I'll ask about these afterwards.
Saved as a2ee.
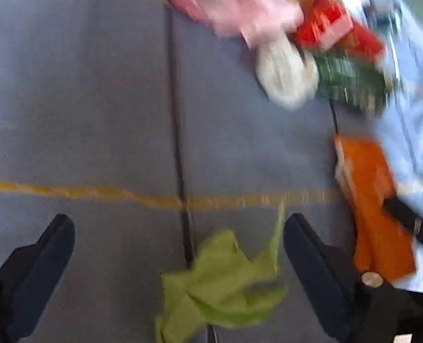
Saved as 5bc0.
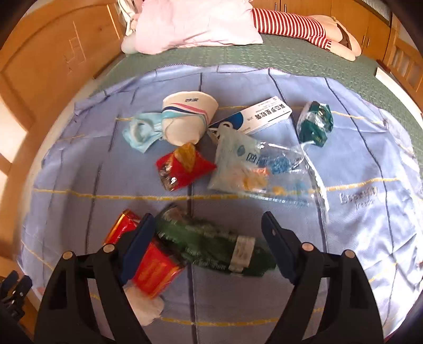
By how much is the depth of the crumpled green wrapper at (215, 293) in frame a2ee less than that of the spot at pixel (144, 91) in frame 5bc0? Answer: 17.0 cm
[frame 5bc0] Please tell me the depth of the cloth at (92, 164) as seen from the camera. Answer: 24.5 cm
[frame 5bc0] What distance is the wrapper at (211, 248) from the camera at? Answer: 13.7 cm
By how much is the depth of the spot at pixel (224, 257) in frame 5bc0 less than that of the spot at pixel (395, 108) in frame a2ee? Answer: 21.8 cm
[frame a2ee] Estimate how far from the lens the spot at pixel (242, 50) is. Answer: 23.9 cm
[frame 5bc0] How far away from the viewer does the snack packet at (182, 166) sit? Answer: 18.6 cm
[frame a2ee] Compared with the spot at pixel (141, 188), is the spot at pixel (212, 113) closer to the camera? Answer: No
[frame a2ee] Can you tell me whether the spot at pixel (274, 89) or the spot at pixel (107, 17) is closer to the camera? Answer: The spot at pixel (107, 17)
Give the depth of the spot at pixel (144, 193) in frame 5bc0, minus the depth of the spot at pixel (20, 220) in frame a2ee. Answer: 7.1 cm
